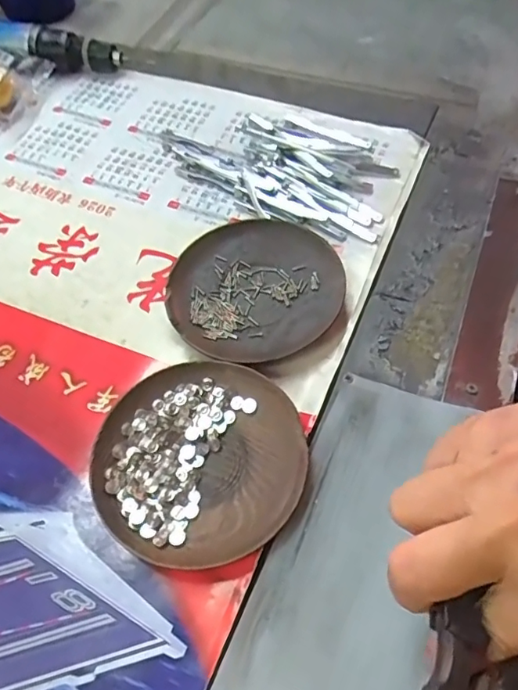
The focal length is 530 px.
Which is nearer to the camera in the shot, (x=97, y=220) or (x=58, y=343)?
(x=58, y=343)

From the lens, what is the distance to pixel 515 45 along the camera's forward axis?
513 millimetres

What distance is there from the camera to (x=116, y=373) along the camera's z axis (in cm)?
33.8

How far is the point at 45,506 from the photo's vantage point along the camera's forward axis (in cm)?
29.3

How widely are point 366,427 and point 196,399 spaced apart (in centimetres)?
10.0

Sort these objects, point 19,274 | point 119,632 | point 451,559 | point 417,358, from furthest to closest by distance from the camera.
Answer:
point 19,274
point 417,358
point 119,632
point 451,559

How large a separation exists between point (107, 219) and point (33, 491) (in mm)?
216

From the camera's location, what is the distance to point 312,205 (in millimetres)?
398

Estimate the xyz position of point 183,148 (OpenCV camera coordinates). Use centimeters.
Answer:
(-6.4, -16.7, 44.7)

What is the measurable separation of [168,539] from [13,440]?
0.12m

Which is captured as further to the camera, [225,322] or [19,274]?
[19,274]

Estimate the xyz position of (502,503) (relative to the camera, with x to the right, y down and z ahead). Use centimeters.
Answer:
(8.5, 5.5, 18.3)

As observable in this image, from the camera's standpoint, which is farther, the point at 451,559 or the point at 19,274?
the point at 19,274

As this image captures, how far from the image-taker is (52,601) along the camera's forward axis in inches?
10.60

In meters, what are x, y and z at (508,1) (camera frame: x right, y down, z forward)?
(0.270, -0.372, 0.569)

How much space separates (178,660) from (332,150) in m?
0.37

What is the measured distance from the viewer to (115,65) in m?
0.52

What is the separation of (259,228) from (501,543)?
26.5 centimetres

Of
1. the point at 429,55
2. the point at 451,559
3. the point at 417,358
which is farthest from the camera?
the point at 429,55

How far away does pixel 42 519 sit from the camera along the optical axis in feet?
0.95

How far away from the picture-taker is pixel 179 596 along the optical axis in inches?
10.43

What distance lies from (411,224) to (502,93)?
0.20 m

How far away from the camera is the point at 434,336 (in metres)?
0.34
